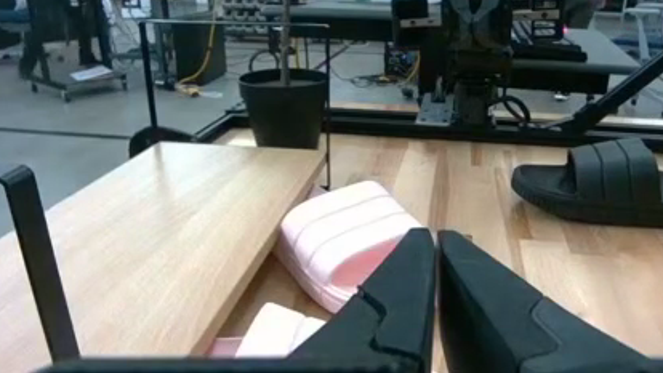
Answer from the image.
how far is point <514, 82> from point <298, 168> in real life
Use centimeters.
61.7 cm
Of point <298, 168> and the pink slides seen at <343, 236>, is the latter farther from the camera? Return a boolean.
False
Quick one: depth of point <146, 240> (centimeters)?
37.9 cm
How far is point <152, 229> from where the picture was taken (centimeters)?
39.4 cm
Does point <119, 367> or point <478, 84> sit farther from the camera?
Point <478, 84>
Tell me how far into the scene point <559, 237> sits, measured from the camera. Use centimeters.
48.5 cm
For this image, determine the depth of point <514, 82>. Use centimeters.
96.4 cm
